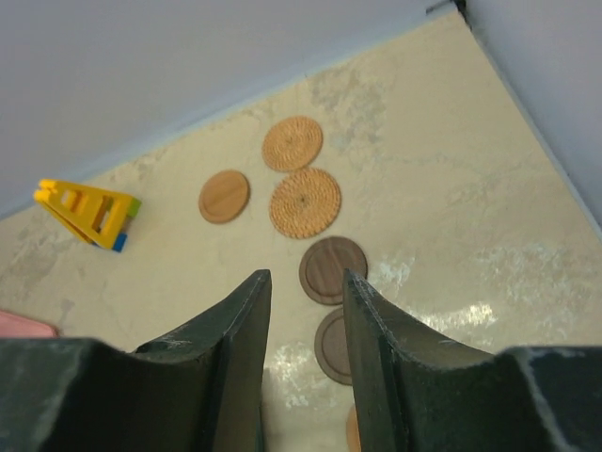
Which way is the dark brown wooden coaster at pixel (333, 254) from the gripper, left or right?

right

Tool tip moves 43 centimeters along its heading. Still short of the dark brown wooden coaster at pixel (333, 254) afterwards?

no

